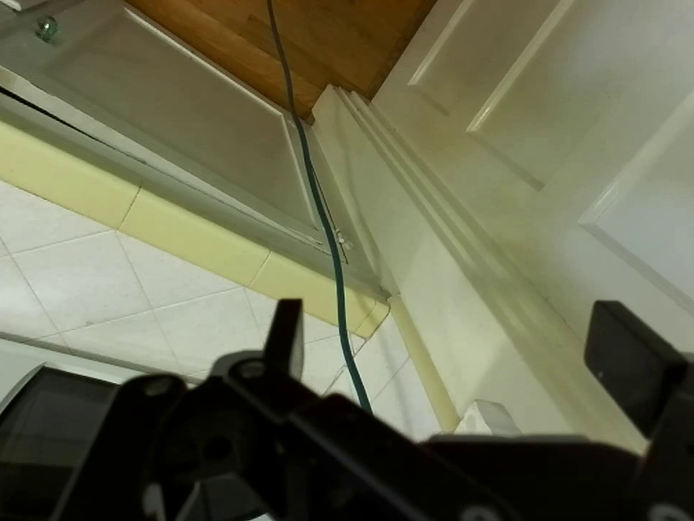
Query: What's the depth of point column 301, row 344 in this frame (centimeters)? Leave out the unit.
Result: 14.7
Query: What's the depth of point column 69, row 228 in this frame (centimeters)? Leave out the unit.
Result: 55.0
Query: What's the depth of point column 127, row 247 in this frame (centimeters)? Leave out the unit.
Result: 57.2
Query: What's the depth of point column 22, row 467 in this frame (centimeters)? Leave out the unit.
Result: 46.5
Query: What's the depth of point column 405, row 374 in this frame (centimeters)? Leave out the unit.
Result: 60.1
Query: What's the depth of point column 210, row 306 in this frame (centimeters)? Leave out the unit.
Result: 63.0
